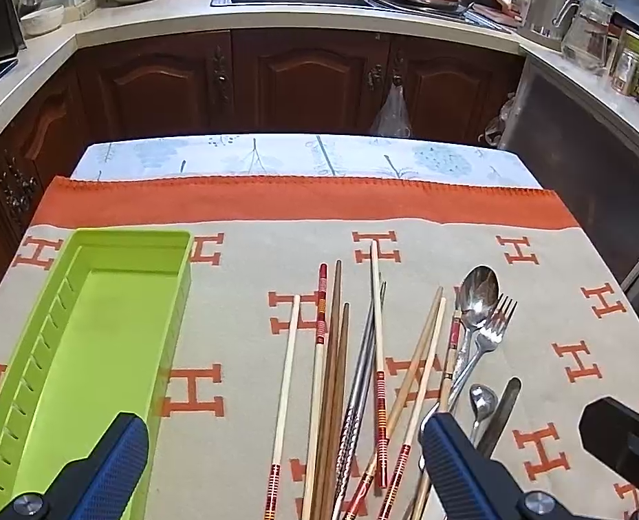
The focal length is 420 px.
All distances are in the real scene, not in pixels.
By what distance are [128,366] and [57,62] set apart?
2.191 feet

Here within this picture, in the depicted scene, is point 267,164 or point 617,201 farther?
point 617,201

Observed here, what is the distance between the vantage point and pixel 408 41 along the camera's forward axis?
0.897m

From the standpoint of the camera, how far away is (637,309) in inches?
26.18

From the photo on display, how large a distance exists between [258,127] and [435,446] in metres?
0.973

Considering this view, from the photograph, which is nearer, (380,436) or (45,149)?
(380,436)

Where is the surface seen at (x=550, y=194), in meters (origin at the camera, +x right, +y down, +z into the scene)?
(0.329, -0.099, 0.537)

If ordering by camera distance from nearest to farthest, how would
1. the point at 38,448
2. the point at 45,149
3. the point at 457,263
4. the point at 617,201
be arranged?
the point at 38,448
the point at 457,263
the point at 45,149
the point at 617,201

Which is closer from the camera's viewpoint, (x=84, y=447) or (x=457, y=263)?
(x=84, y=447)

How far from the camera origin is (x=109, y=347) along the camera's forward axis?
304 mm

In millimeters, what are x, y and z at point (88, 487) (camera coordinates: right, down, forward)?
(-51, 50, 74)

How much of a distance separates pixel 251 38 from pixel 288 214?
59.2cm

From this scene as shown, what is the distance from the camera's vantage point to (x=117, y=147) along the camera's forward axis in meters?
0.535

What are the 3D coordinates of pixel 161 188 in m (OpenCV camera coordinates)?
(-0.178, -0.084, 0.458)

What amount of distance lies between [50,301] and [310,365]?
0.216 meters

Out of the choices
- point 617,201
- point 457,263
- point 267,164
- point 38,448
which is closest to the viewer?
point 38,448

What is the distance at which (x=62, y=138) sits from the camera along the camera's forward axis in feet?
2.355

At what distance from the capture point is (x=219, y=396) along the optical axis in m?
0.289

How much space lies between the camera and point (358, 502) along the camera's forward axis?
240mm

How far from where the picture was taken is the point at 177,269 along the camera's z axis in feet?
1.192

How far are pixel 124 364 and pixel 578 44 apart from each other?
1.242 m

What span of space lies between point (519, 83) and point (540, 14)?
0.783 ft

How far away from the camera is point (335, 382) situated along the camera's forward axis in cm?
30.4
